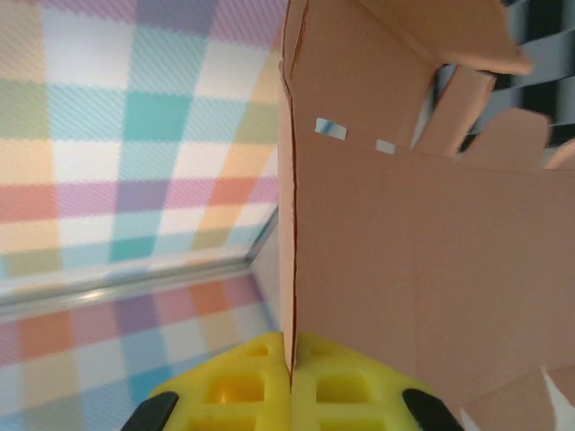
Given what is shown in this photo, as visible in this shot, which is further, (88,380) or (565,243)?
(88,380)

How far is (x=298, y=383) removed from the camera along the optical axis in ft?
0.216

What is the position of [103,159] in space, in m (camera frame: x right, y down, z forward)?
(-0.277, -0.085, 0.536)

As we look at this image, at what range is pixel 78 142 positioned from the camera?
19.56 inches

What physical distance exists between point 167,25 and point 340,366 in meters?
0.452

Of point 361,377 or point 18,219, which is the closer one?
point 361,377

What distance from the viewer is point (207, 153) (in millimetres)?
615

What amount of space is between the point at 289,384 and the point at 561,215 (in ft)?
0.748

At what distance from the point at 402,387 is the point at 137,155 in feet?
1.865

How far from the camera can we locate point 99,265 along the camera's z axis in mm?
750

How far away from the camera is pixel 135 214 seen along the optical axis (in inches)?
26.30

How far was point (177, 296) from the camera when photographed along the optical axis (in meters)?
0.885

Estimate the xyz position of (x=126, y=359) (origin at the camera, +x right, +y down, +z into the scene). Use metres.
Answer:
(-0.341, 0.305, 0.750)

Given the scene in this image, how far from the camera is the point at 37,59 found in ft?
1.281

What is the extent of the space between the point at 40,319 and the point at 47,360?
89 mm

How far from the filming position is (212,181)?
67.6 centimetres

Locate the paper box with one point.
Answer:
(406, 253)

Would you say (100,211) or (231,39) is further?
(100,211)
